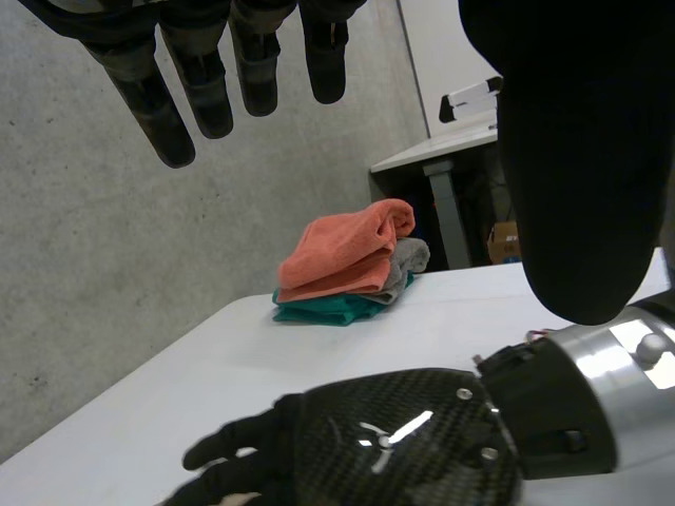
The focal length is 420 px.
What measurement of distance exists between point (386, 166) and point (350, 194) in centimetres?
27.5

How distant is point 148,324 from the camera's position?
0.78m

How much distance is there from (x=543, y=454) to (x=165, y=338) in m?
0.76

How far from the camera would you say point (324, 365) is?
21.51 inches

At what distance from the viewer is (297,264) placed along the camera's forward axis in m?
0.65

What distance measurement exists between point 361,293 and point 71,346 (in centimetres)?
47.1

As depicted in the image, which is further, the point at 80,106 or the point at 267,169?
the point at 267,169

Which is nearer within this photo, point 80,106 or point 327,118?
point 80,106

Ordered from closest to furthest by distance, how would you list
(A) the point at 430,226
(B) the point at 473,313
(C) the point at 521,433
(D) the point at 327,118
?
(C) the point at 521,433, (B) the point at 473,313, (D) the point at 327,118, (A) the point at 430,226

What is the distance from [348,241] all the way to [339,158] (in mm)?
1020

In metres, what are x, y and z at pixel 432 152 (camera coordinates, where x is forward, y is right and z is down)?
(1.667, 0.380, -0.421)

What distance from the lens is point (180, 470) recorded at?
422mm

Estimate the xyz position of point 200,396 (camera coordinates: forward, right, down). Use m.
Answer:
(0.565, -0.189, 0.193)

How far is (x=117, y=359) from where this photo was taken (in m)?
0.72

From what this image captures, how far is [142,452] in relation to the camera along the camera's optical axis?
47.5 cm

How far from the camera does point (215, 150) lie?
3.271 feet

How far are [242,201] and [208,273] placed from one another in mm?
223

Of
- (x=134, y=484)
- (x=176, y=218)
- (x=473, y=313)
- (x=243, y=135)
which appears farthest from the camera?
(x=243, y=135)

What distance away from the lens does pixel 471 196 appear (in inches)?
73.58

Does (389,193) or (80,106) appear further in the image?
(389,193)

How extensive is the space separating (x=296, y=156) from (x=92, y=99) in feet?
2.12

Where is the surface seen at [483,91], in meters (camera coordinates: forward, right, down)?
(1.933, 0.680, -0.777)

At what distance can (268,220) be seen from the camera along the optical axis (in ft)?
3.75
